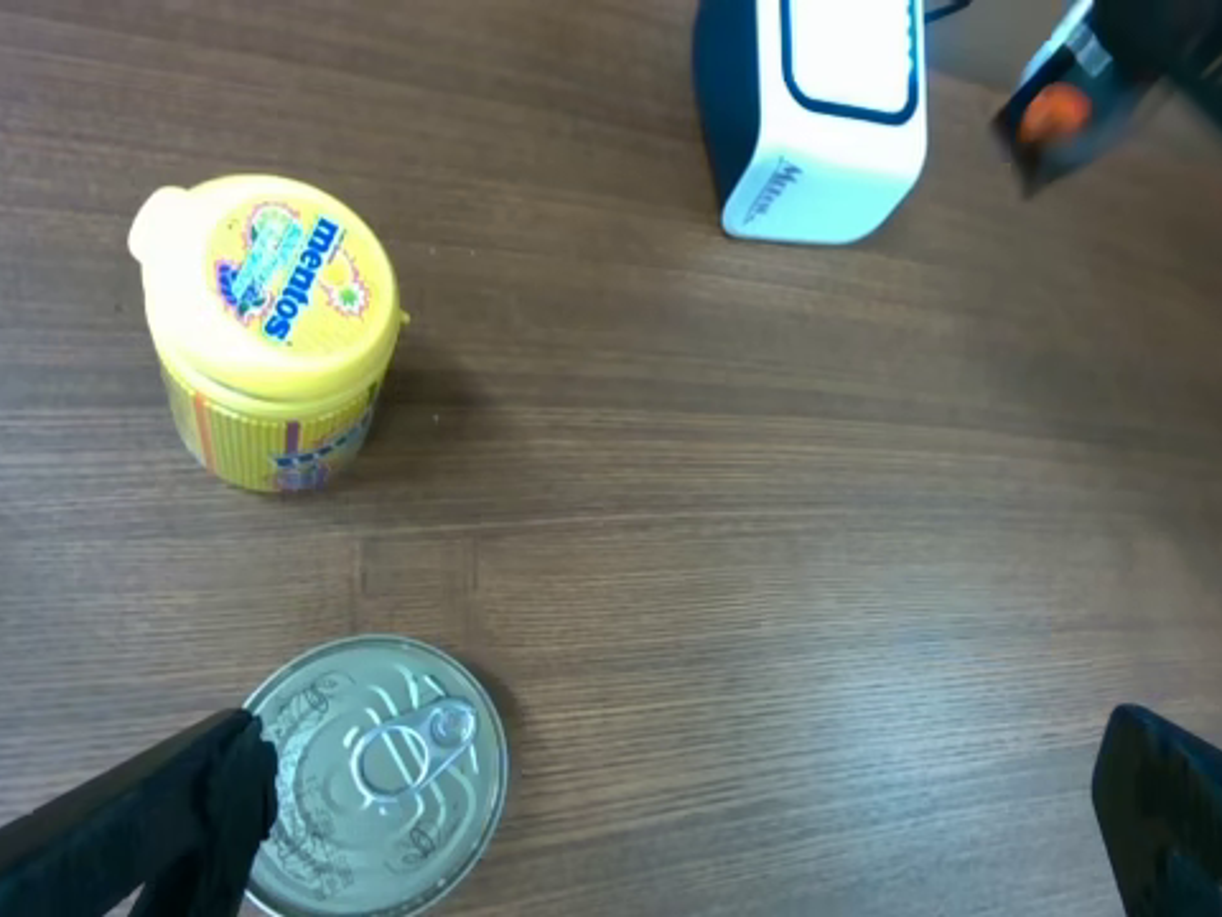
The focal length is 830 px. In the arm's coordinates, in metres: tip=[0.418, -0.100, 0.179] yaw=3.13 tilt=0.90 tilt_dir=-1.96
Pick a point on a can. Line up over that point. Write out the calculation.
Can: at (370, 780)
Going straight down, the gripper lands at: (443, 760)
Error right in the picture ≈ -0.019 m
Error up in the picture ≈ -0.005 m
Picture right, in the arm's axes = (cos(yaw), sin(yaw)) = (cos(3.13), sin(3.13)) = (-1.000, 0.012)
Picture up, in the arm's axes = (-sin(yaw), cos(yaw)) = (-0.012, -1.000)
Move = error right * picture right + error up * picture up = -0.019 * (-1.000, 0.012) + (-0.005) * (-0.012, -1.000) = (0.019, 0.005) m
Target = tip + move = (0.418, -0.100) + (0.019, 0.005) = (0.437, -0.095) m
Length of the move = sqrt(0.019^2 + 0.005^2) = 0.01965 m
Lined up before moving (within 0.02 m)? 0.01965 < 0.02, so yes
